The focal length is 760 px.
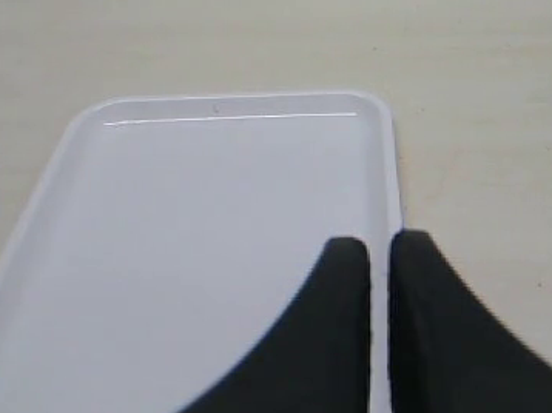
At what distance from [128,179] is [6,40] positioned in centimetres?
21.2

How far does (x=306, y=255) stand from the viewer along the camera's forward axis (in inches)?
14.52

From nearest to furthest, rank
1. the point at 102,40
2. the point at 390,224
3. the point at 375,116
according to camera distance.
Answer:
the point at 390,224 → the point at 375,116 → the point at 102,40

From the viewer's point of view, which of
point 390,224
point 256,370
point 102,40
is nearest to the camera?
point 256,370

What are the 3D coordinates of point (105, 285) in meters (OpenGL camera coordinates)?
(-0.078, -0.036, -0.369)

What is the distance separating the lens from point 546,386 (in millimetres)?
72

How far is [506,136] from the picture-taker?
1.375 feet

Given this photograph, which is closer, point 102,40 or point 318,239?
point 318,239

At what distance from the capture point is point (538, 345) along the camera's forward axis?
31.3 centimetres

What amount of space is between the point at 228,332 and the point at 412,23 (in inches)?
11.39

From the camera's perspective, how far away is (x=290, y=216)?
39.0 centimetres

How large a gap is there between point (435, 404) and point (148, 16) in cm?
54.7

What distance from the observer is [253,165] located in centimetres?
42.4

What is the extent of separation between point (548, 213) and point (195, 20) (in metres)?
0.31

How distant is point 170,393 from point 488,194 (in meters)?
0.18

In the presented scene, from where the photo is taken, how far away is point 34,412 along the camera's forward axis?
0.32m

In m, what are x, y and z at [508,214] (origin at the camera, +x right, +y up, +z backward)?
(0.115, -0.005, -0.371)

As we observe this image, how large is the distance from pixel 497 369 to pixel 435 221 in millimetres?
302

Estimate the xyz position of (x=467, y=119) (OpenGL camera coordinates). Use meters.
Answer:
(0.112, 0.050, -0.435)

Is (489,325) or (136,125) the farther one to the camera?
(136,125)

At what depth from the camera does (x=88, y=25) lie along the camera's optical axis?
0.58 metres

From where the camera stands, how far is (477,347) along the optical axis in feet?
0.27

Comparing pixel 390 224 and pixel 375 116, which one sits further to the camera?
pixel 375 116
